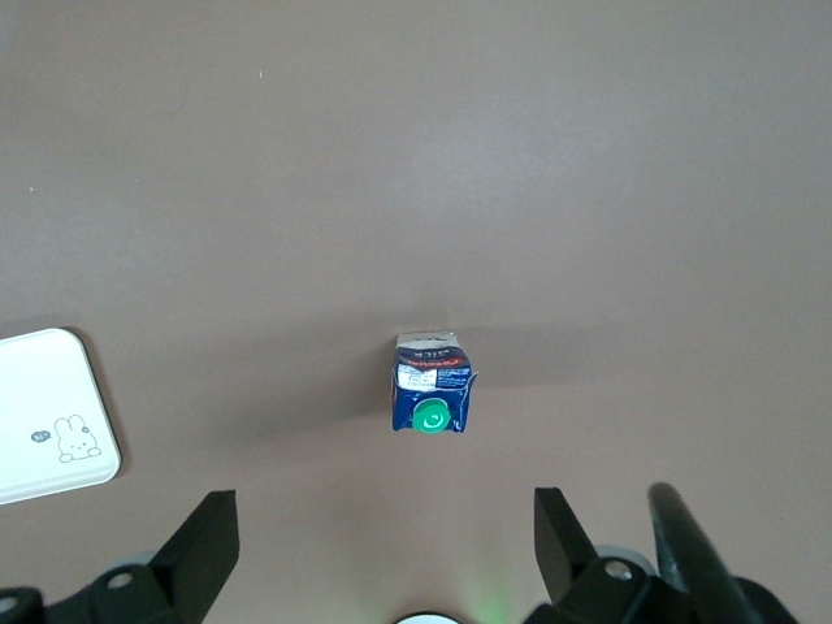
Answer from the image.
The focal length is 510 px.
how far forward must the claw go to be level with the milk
about 11.3 in

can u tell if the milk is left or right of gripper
right

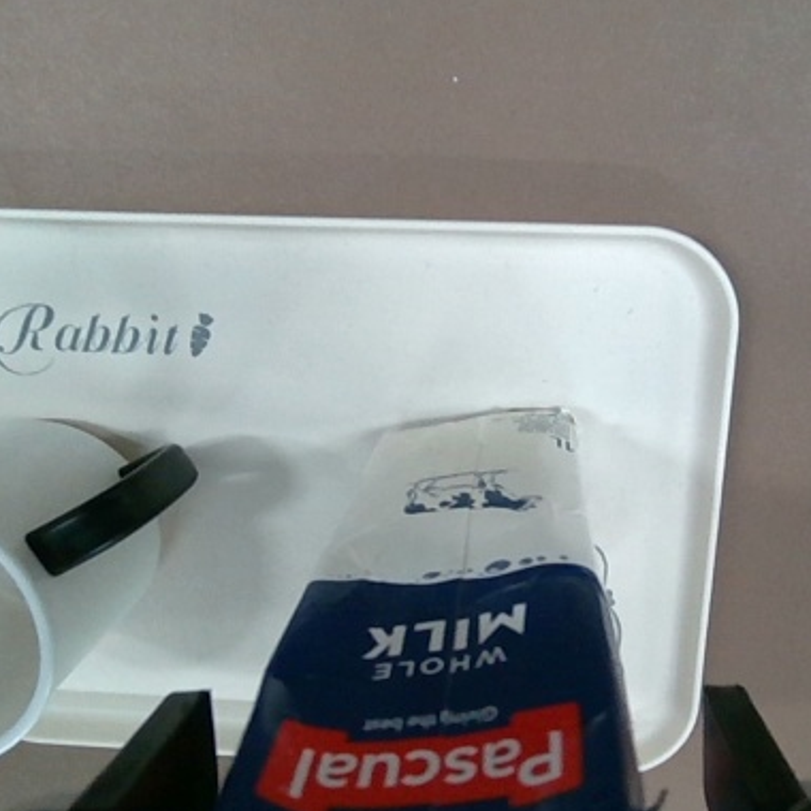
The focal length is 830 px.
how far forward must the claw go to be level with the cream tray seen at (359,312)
about 5.8 in

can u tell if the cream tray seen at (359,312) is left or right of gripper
left

